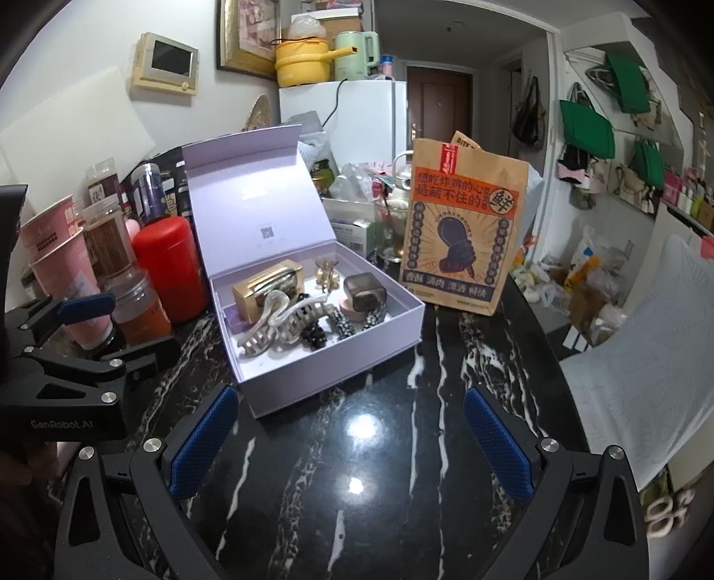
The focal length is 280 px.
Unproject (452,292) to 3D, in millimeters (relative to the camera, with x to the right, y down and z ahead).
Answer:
(145, -17, 379)

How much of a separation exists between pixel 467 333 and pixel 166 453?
0.361m

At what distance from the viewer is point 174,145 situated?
1.625 ft

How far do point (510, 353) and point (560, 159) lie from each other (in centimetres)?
181.5

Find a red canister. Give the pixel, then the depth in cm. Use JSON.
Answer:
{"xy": [167, 267], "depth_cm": 32.3}

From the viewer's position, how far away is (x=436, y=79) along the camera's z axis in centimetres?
263.0

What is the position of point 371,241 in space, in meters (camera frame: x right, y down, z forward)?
(0.038, -0.119, 0.510)

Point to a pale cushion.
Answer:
(647,392)

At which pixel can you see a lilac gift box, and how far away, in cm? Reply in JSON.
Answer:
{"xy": [338, 356], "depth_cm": 27.3}

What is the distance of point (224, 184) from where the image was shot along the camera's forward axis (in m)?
0.405

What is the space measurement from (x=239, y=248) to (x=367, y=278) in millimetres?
206

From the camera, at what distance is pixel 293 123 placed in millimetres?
566

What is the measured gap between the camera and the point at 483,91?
2.366 m

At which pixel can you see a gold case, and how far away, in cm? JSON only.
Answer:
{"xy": [268, 286], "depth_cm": 35.4}

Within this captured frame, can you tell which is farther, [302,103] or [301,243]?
[302,103]

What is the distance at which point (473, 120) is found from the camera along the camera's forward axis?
9.096 ft

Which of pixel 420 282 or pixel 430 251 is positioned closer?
pixel 430 251

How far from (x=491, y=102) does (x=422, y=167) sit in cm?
341.9

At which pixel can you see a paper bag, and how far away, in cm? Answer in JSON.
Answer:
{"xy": [464, 228], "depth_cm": 32.7}

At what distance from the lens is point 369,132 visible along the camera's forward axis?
914 millimetres

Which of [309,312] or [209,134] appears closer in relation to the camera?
[309,312]

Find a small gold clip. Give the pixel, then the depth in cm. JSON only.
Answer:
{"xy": [327, 272], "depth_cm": 42.8}

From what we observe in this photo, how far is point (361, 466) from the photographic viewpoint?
0.216 metres
